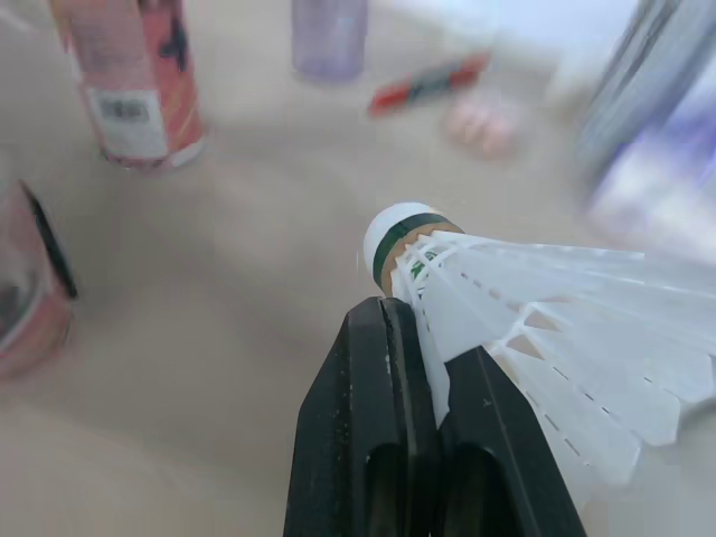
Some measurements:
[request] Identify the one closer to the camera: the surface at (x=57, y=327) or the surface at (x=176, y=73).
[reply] the surface at (x=57, y=327)
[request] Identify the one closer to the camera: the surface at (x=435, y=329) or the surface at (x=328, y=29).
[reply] the surface at (x=435, y=329)
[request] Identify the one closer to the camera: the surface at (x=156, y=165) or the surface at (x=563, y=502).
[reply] the surface at (x=563, y=502)
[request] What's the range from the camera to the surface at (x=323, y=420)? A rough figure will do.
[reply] 6 centimeters
